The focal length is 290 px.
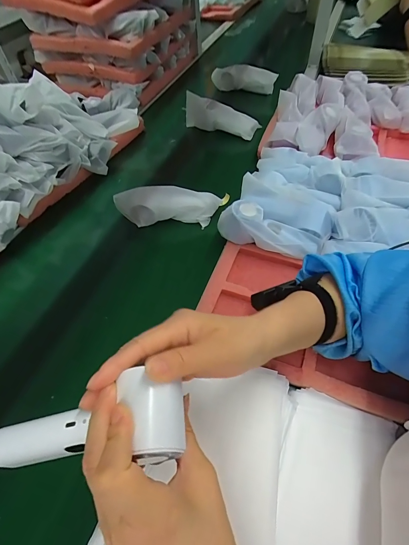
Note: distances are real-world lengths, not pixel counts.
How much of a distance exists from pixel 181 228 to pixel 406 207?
399 millimetres

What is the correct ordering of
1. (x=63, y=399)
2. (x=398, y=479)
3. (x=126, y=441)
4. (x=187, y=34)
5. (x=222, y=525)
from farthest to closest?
(x=187, y=34), (x=63, y=399), (x=398, y=479), (x=222, y=525), (x=126, y=441)

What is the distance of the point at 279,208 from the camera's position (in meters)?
0.491

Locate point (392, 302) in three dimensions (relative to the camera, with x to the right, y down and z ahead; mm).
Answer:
(186, 30, 289)

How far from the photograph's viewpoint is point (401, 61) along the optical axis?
0.951m

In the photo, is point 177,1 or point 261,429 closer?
point 261,429

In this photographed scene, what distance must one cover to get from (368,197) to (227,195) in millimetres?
254

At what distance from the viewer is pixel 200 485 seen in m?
0.201

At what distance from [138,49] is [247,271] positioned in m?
0.686

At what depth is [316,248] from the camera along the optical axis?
0.476 meters

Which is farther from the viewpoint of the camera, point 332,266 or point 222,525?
point 332,266

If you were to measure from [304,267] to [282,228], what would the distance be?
11.2 cm

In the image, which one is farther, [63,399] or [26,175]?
[63,399]

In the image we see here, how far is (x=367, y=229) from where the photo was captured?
44.7 cm

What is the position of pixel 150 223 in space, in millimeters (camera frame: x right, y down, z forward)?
(-106, -97, 574)

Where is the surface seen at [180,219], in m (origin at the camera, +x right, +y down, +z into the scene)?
(-0.048, -0.105, 0.574)

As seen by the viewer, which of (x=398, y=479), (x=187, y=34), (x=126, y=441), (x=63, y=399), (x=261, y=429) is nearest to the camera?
(x=126, y=441)

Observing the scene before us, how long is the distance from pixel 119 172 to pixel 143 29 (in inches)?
15.38

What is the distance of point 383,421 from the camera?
345mm

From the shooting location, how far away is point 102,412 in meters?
0.190

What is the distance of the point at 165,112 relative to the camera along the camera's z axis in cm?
93.4

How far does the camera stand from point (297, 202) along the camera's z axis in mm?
487

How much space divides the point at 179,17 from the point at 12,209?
2.636 ft
